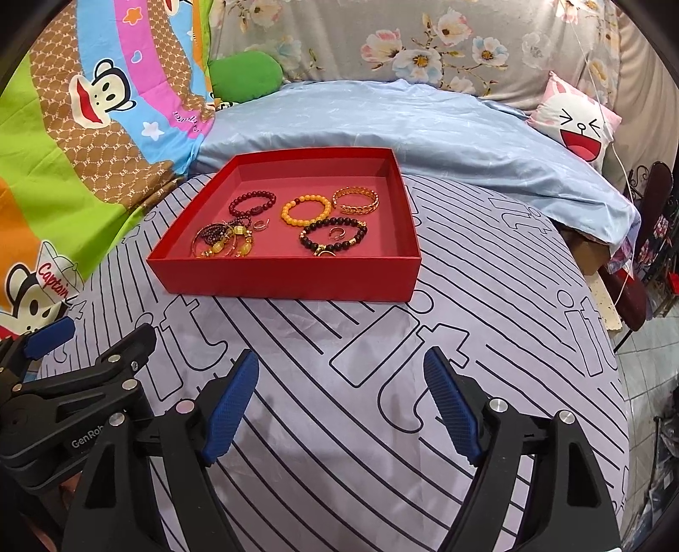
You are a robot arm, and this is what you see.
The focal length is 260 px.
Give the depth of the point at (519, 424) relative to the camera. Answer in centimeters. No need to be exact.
6 centimeters.

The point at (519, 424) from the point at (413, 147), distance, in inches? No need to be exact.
19 inches.

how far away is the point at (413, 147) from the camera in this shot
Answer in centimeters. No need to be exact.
43 centimeters.

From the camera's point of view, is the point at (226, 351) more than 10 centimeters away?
Yes.

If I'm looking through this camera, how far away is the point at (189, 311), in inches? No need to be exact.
9 inches.

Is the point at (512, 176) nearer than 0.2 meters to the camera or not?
No.

